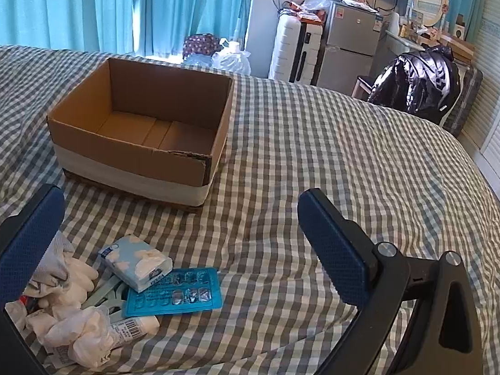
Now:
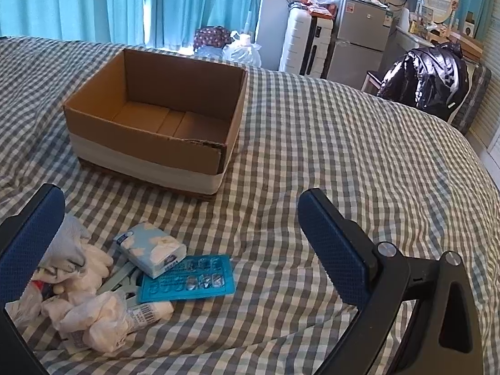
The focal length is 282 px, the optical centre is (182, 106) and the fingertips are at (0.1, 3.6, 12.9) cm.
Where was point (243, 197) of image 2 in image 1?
[230, 208]
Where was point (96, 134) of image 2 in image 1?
[80, 146]
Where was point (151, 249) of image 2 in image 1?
[136, 263]
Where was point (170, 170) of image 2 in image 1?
[155, 182]
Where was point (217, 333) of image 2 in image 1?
[204, 348]
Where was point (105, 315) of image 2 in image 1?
[88, 330]
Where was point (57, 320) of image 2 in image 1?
[41, 335]
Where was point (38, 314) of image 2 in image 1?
[23, 328]
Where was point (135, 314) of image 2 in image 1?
[120, 329]
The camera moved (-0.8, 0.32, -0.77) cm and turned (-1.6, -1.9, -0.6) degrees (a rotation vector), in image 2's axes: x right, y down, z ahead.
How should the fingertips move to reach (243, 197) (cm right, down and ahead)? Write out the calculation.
Match in image 1: (230, 208)
Lens distortion: small
With the camera's turn undone = (230, 208) rotated by (1.6, 1.9, 0.6) degrees = (238, 200)
Shift in x = 238 - 243 = -5 px, too small to triangulate
Estimated depth: about 36.7 cm
Right of the camera: about 8.4 cm
Down from the camera: about 12.5 cm
From the fingertips = (right, down, depth) - fingertips = (8.4, 12.5, 36.7) - (0.1, 3.6, 12.9) = (8.3, 8.9, 23.8) cm
If I closed now, would that point be between the fingertips? no
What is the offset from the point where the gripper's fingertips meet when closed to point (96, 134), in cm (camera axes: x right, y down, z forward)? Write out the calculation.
Match in image 1: (80, 146)
Lens distortion: small
With the camera's turn undone = (80, 146) rotated by (1.6, 1.9, 0.6) degrees = (90, 137)
Shift in x = 90 - 96 = -6 px, too small to triangulate
Estimated depth: about 34.2 cm
Right of the camera: about -10.8 cm
Down from the camera: about 3.5 cm
From the fingertips = (right, down, depth) - fingertips = (-10.8, 3.5, 34.2) - (0.1, 3.6, 12.9) = (-10.9, -0.1, 21.3) cm
If I closed now, would that point be between the fingertips? no
